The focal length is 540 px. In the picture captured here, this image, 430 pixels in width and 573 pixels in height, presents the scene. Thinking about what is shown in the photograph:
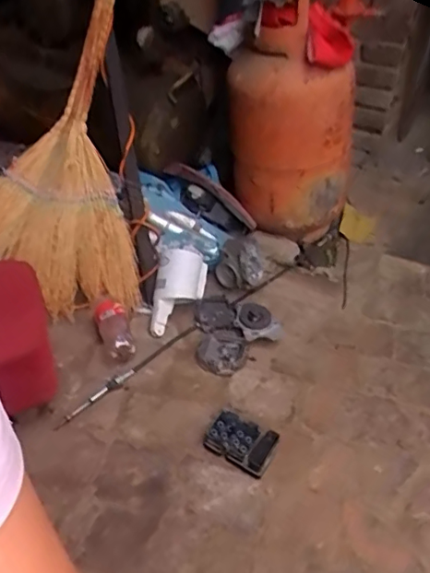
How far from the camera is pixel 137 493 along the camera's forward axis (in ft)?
3.124

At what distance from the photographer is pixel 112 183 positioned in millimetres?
1248

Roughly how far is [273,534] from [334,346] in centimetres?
45.4

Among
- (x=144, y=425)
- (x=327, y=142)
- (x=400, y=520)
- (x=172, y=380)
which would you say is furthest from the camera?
(x=327, y=142)

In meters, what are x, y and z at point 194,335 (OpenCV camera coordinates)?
(-0.046, 0.111, 1.222)

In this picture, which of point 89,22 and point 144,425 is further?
point 89,22

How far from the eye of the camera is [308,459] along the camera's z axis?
101.7 cm

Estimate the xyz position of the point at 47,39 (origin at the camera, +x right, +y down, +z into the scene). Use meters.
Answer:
(-0.394, -0.583, 1.285)

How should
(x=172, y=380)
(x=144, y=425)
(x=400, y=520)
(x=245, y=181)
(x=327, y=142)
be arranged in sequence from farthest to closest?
(x=245, y=181), (x=327, y=142), (x=172, y=380), (x=144, y=425), (x=400, y=520)

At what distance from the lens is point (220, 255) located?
4.332 ft

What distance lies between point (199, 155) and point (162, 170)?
37.3cm

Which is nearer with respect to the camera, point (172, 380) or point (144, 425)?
point (144, 425)

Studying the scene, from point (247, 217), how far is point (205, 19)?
63.8 cm

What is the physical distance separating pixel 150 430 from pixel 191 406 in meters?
0.089

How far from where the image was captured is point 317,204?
139.9 cm

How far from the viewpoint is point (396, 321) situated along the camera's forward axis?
4.201ft

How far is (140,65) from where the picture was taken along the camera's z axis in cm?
133.3

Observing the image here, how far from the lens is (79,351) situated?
120.4 centimetres

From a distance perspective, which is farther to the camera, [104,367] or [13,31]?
[13,31]

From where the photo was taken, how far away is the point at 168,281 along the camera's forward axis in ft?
4.023

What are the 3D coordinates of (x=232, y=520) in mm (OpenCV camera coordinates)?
(29, 390, 909)

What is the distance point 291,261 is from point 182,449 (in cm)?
65.2

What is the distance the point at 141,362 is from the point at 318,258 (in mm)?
589
